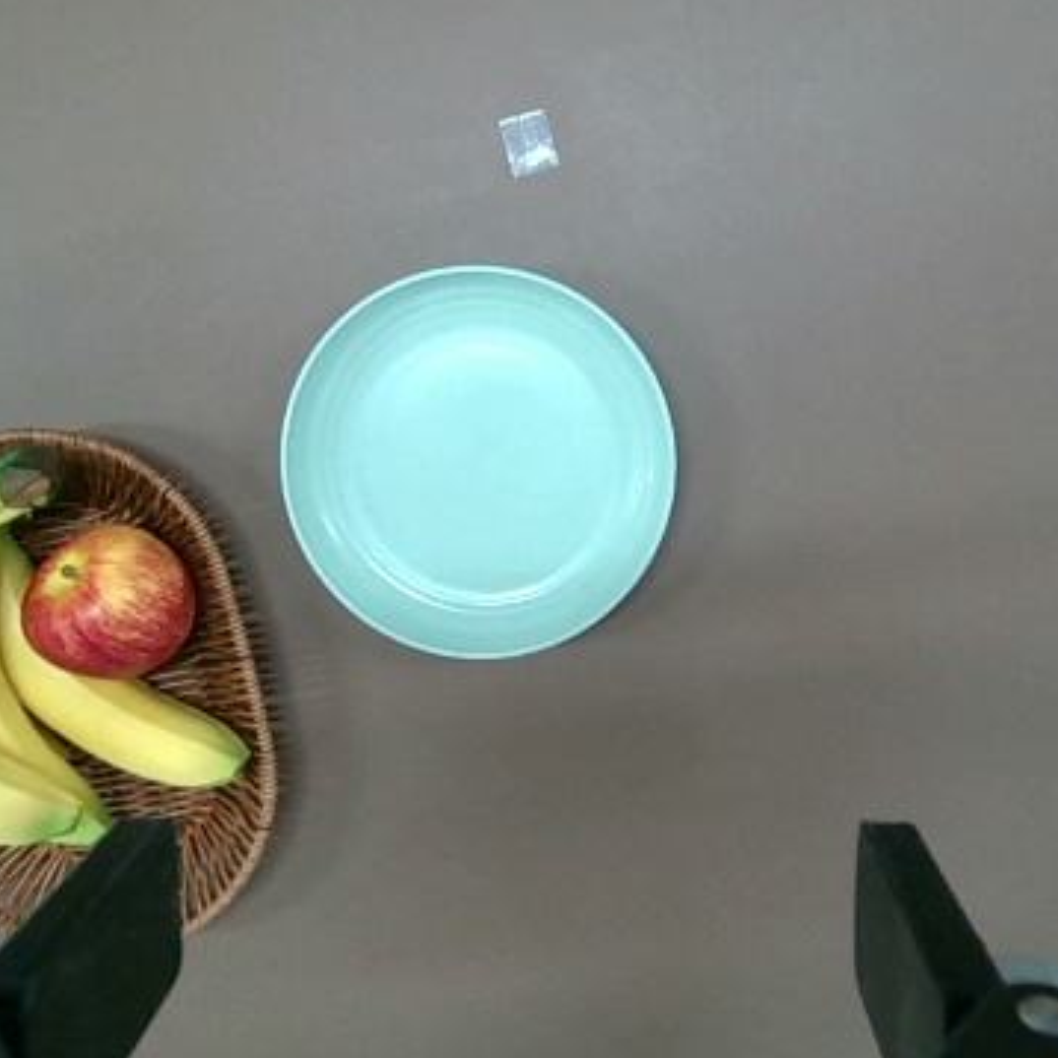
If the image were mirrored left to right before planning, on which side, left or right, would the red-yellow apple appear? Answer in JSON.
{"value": "right"}

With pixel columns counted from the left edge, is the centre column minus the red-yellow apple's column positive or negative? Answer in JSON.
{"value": "positive"}

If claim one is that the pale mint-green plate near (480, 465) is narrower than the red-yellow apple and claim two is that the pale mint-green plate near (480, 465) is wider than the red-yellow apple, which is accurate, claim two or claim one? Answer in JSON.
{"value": "claim two"}

